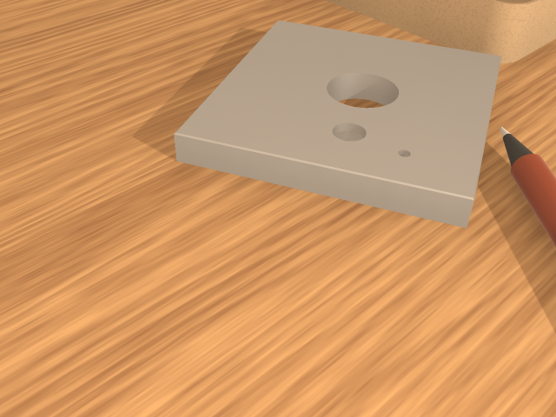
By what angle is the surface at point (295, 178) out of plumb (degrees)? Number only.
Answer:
0
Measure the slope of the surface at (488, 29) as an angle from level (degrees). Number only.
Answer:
90
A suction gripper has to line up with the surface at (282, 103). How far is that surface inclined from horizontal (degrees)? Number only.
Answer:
0
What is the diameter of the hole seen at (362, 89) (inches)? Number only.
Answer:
1
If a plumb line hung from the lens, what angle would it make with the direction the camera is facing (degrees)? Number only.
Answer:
51
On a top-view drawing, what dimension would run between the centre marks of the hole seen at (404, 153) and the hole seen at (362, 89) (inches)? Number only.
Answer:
2
